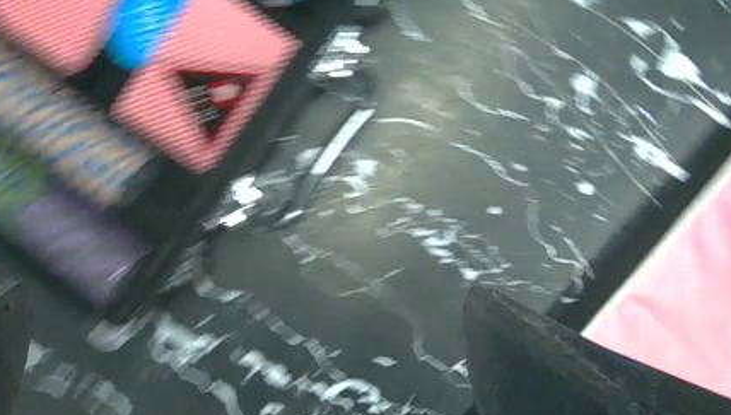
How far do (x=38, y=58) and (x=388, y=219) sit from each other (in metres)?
0.222

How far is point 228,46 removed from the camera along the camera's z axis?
40.3 cm

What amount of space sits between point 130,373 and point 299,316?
10.6 cm

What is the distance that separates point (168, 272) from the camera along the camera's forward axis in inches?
15.16

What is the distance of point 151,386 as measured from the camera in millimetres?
420

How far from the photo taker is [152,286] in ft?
1.261

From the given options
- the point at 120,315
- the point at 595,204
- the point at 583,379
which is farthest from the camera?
the point at 595,204

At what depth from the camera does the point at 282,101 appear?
38.8 centimetres

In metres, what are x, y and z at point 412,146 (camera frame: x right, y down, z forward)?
(0.025, -0.034, 0.423)

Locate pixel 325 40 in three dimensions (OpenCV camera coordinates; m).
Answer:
(-0.022, -0.088, 0.390)

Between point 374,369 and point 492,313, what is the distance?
0.948 ft

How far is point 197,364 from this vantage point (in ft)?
1.378

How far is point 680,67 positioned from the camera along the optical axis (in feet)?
1.382

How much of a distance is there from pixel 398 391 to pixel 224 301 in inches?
4.33

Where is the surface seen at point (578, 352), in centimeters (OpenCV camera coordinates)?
(3.0, 2.1, 11.1)

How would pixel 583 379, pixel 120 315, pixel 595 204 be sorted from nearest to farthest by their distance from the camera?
pixel 583 379 → pixel 120 315 → pixel 595 204

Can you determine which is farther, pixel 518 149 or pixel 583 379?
pixel 518 149

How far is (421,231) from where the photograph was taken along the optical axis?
421 mm

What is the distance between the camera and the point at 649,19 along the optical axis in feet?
1.388

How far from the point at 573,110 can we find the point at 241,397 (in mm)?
243

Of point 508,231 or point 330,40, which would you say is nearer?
point 330,40

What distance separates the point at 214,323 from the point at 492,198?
0.562 feet

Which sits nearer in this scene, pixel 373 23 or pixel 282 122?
pixel 282 122
